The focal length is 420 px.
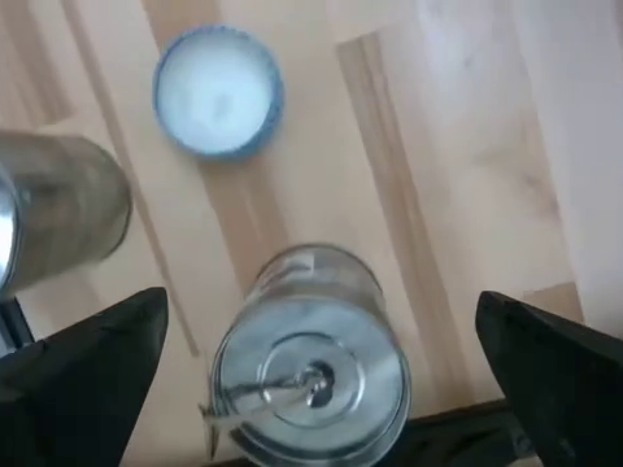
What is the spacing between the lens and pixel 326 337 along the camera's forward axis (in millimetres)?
157

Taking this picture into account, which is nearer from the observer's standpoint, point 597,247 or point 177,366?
point 597,247

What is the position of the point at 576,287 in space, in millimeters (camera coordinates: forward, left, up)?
(236, -143, -29)

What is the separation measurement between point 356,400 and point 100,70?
8.44 inches

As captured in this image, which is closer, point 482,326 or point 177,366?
point 482,326

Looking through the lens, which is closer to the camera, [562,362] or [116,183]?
[562,362]

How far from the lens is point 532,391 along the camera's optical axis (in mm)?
88

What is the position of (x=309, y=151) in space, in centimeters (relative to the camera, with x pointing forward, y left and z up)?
(22.8, 0.1, 4.5)

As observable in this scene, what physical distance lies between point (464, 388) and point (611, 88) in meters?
0.176

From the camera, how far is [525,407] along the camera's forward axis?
0.299 feet

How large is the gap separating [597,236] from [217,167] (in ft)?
0.679

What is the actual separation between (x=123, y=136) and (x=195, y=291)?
0.320ft

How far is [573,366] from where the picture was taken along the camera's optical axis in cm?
7.8

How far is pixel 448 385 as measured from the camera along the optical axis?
9.80 inches

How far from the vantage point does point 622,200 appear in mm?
227

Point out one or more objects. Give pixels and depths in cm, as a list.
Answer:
- silver tin (313, 363): 15.9 cm

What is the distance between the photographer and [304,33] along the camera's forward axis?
0.218 m

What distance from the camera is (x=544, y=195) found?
0.228m
